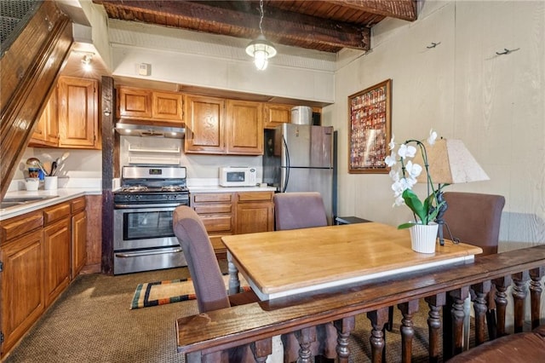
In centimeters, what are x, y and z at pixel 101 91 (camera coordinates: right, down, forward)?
(-195, -103, 293)

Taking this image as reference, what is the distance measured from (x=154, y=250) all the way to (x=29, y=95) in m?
1.93

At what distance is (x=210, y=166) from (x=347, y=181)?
6.62 ft

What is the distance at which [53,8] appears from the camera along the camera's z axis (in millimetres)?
1904

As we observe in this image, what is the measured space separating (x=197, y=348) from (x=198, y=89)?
3.27 meters

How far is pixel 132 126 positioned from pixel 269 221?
6.79 feet

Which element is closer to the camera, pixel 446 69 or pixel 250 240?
pixel 250 240

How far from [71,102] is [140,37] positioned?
1.08 metres

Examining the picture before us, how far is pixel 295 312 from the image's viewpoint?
2.55 feet

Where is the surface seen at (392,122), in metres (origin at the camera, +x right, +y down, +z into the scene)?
(1.33, -0.66, 2.83)

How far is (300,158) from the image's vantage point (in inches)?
139

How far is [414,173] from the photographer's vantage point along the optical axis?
3.81 feet

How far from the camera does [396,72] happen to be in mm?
2781

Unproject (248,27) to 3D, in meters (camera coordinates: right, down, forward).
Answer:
(-0.26, -1.66, 2.76)

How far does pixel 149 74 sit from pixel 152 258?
2.15 meters

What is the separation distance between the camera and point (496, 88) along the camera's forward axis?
6.22 ft

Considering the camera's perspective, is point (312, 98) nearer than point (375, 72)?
No

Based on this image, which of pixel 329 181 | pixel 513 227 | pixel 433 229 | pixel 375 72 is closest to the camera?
pixel 433 229

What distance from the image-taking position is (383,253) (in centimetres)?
119

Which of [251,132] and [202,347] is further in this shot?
[251,132]

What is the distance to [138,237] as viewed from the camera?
9.66 ft

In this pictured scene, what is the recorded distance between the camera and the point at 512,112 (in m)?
1.81

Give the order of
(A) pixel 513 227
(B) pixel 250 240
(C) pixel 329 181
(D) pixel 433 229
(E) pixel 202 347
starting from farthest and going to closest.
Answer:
(C) pixel 329 181
(A) pixel 513 227
(B) pixel 250 240
(D) pixel 433 229
(E) pixel 202 347
